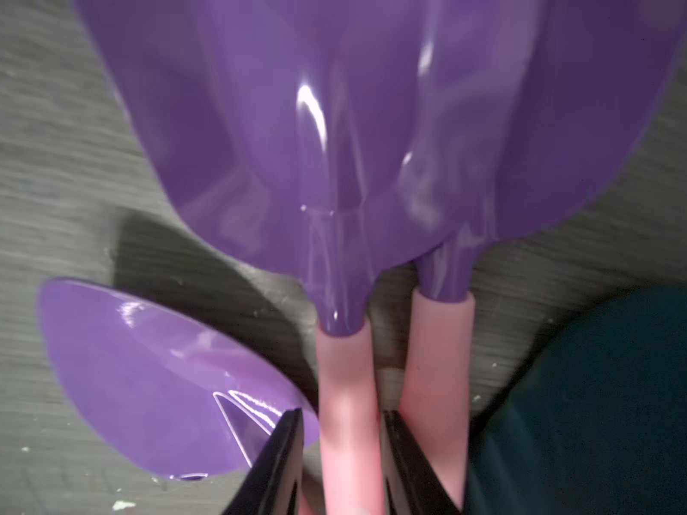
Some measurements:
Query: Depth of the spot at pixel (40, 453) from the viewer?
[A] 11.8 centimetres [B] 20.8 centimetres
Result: [A]
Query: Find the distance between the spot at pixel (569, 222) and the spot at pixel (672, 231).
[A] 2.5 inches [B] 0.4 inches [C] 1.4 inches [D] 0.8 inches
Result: [C]
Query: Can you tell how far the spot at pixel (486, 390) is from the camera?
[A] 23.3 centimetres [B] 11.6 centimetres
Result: [B]
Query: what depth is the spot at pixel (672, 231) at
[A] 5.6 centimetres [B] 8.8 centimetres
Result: [B]
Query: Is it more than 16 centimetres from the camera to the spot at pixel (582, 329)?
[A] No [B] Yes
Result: [A]
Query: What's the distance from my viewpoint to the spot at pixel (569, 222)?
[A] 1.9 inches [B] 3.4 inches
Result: [B]
